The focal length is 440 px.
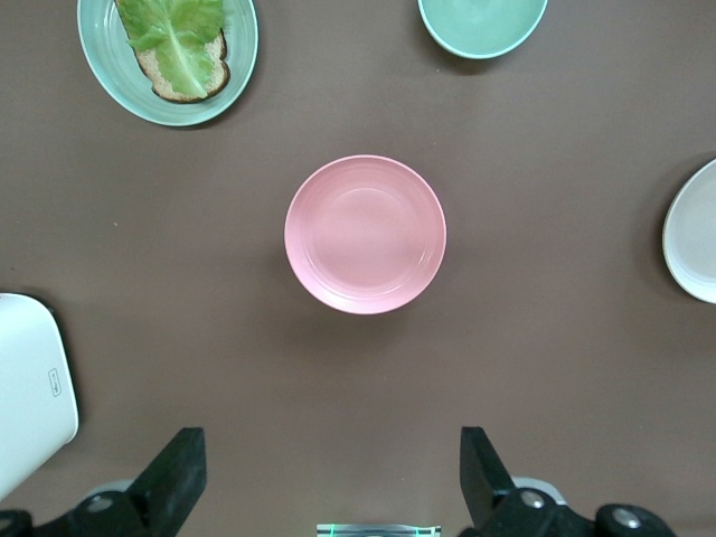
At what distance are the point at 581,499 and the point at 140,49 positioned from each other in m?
0.849

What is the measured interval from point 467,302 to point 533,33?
13.02 inches

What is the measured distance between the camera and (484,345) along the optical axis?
59.3 centimetres

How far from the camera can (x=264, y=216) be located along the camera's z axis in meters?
0.554

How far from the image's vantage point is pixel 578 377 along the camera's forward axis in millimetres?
602

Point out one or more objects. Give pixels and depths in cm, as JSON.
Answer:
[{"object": "pink plate", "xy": [365, 232], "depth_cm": 55.5}]

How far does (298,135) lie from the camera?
527mm

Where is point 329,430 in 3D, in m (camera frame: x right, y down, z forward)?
(-0.047, 0.229, 0.631)

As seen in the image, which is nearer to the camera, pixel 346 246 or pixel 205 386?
pixel 346 246

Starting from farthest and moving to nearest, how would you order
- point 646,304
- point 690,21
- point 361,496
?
point 361,496 > point 646,304 > point 690,21

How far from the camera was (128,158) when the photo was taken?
1.759 ft

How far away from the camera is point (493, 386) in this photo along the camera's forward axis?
0.608 meters

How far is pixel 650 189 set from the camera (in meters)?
0.535

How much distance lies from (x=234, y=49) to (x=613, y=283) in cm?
55.5

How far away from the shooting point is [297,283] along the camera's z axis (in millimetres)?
576

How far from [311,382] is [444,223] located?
0.288 meters

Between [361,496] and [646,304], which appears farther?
[361,496]

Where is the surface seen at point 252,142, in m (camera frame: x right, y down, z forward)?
(-0.134, -0.160, 0.530)
